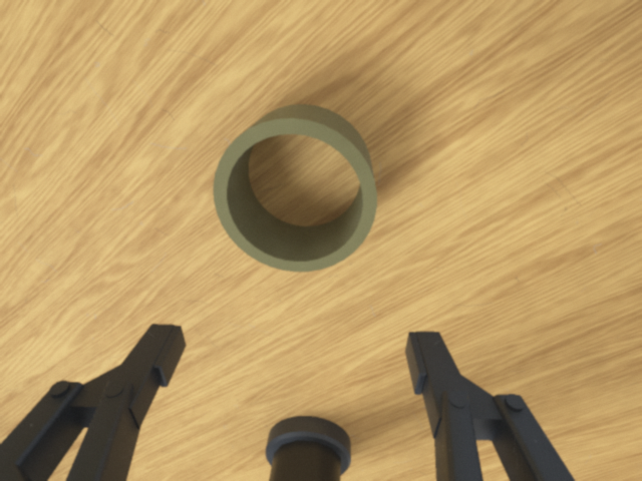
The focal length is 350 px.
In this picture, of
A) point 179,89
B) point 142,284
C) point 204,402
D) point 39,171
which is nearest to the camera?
point 179,89

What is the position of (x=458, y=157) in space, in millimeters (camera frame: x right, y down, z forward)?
(88, -53, 225)

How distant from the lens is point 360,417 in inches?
14.05

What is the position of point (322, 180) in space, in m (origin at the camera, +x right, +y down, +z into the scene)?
(0.001, -0.040, 0.239)

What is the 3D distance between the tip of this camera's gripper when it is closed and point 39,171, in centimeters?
24.5

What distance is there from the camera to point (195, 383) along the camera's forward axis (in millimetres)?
350

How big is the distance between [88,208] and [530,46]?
0.306m

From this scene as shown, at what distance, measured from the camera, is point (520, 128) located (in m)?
0.214

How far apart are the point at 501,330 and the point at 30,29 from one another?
383 mm

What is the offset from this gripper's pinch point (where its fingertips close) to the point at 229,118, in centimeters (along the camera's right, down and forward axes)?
(-4.9, -11.1, 10.1)

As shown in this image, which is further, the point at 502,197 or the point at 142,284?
the point at 142,284

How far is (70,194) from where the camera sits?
25.8 centimetres

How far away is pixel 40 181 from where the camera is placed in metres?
0.255

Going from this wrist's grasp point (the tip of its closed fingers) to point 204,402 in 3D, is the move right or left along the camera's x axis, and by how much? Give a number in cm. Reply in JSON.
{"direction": "left", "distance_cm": 11.1}

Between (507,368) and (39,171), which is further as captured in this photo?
(507,368)

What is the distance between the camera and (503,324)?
0.940ft

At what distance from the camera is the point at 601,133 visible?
0.695ft

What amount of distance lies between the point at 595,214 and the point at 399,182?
13.3 centimetres

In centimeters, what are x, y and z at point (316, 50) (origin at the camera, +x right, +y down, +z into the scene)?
(-0.3, -10.8, 20.1)

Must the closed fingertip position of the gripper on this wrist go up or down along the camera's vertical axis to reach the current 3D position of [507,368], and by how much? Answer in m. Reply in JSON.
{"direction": "down", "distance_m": 0.078}

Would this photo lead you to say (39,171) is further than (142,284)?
No

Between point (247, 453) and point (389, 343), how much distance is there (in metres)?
0.232

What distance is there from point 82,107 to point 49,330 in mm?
221

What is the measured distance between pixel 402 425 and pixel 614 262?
0.782ft

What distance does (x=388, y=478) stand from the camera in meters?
0.406

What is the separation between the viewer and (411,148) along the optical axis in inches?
8.82

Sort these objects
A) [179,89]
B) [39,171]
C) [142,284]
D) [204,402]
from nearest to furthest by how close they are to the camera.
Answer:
[179,89] → [39,171] → [142,284] → [204,402]
